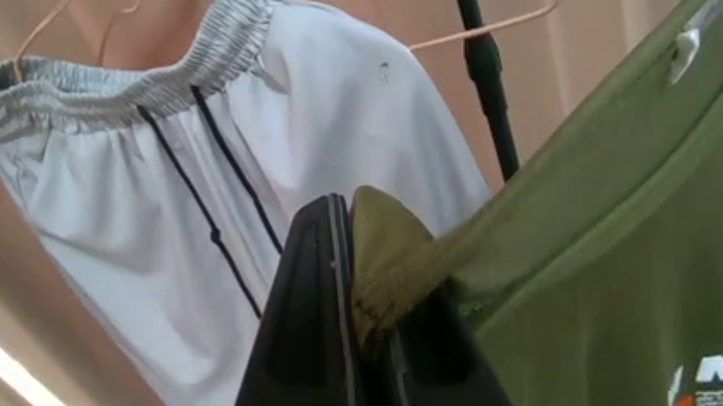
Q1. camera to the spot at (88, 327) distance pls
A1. Approximately 59.1 centimeters

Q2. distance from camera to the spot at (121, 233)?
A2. Approximately 47.2 centimeters

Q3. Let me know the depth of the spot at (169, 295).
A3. Approximately 51.1 centimeters

